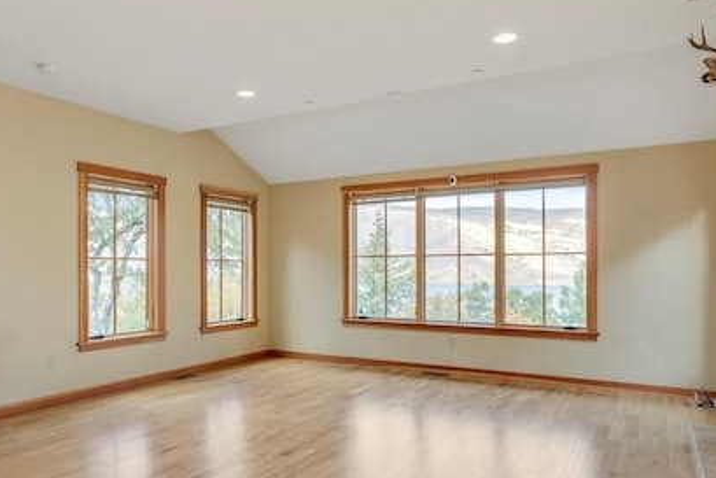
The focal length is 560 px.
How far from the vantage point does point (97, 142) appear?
17.7 ft

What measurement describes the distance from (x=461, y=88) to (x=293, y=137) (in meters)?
2.19

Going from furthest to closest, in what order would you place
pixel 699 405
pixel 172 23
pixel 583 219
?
pixel 583 219
pixel 699 405
pixel 172 23

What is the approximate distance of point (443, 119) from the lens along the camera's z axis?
5940mm

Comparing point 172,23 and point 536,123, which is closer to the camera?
point 172,23

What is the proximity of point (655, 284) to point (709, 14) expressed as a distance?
2874 mm

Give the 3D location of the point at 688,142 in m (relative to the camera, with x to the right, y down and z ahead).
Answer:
(3.12, -0.90, 5.64)

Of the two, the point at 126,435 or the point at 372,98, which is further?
the point at 372,98

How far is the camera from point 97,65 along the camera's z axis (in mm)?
4151

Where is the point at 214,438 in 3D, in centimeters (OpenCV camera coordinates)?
(-106, 147, 400)

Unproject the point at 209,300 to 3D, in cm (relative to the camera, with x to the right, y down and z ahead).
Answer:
(-183, 76, 677)

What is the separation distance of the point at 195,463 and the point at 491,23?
3336mm

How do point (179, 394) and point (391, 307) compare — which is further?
point (391, 307)

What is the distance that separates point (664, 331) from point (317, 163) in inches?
166

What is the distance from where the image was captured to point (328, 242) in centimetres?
745

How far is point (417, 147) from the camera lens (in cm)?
649

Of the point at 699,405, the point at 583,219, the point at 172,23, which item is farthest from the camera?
the point at 583,219

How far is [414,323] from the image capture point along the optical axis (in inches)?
271

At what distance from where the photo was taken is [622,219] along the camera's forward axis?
5.85 meters

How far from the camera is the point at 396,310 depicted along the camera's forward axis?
7.08 meters

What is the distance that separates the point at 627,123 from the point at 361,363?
3967 mm

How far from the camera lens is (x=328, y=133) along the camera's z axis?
21.5 feet

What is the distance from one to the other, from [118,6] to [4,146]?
221 cm
